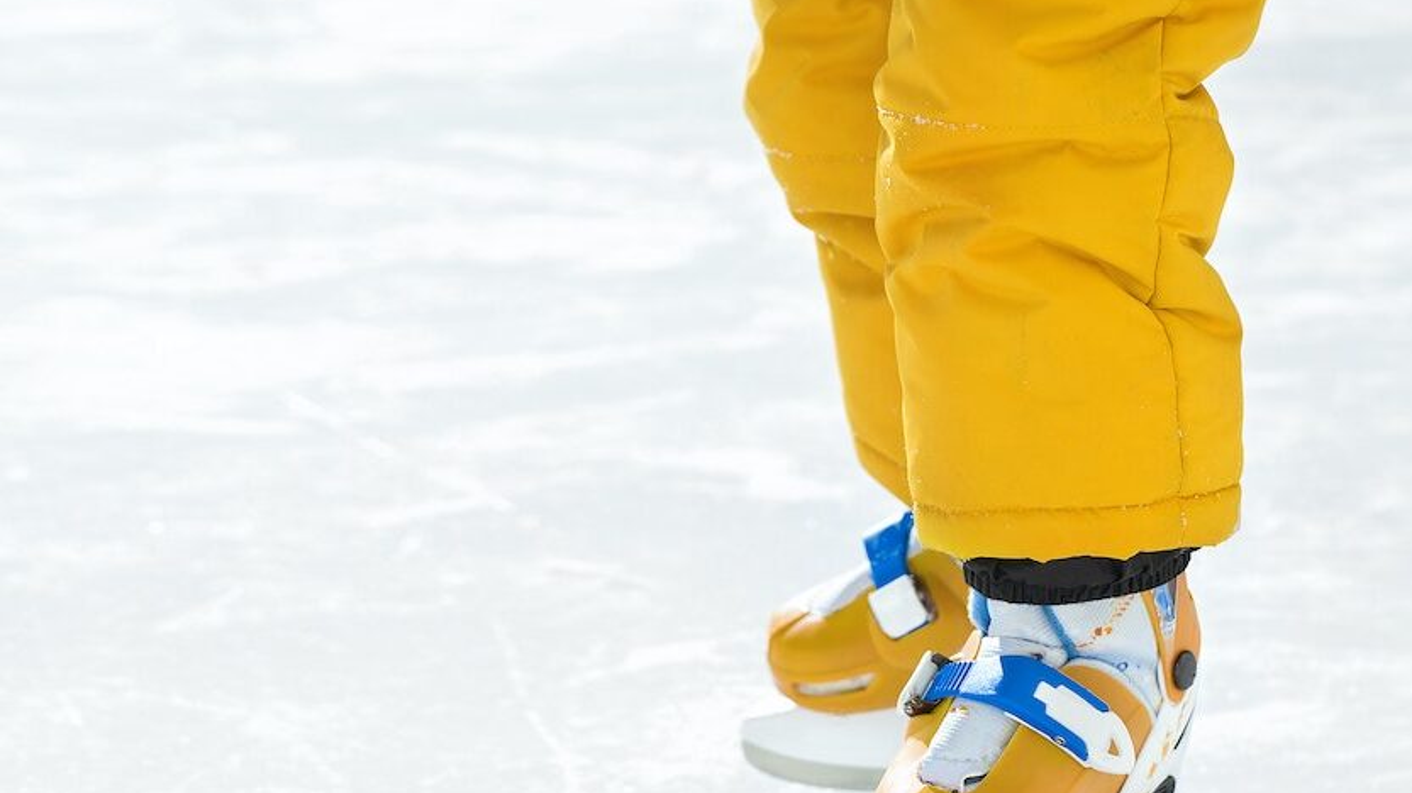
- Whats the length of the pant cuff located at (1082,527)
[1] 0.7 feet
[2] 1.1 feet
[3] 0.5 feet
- 3
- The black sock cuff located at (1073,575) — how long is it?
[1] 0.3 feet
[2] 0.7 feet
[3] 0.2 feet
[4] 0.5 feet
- 1
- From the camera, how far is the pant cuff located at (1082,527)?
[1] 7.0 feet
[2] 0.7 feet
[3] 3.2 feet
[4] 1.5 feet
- 1
